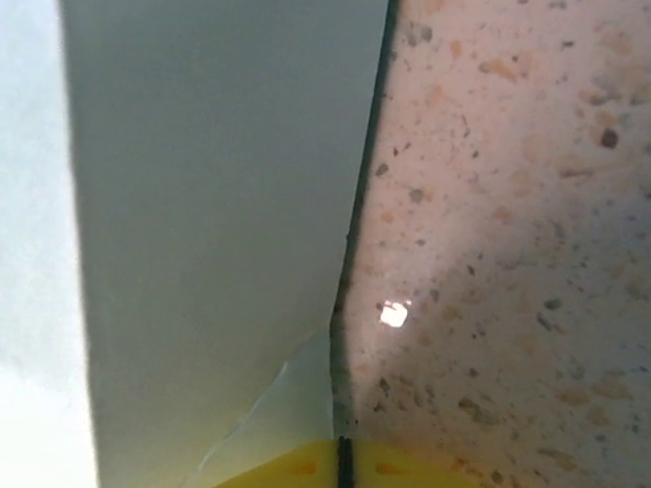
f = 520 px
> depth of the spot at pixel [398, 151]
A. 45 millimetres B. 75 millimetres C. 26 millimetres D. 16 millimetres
B
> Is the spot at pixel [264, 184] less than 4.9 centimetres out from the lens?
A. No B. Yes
A
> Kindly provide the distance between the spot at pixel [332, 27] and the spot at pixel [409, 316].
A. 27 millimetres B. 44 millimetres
B
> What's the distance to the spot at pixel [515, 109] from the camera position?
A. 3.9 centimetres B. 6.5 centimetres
B
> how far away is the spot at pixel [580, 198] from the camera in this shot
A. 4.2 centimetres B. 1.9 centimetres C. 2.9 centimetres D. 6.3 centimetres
D
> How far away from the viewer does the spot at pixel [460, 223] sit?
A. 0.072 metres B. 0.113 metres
A
